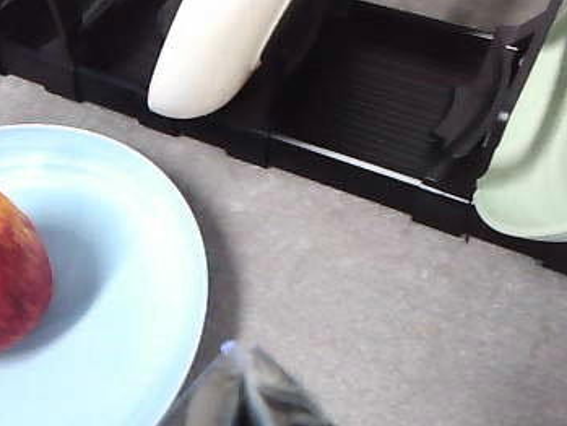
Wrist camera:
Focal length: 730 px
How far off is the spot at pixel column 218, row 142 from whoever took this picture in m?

0.377

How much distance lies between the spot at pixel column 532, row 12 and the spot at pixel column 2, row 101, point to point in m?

0.303

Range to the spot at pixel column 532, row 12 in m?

0.425

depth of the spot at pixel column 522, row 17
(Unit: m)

0.423

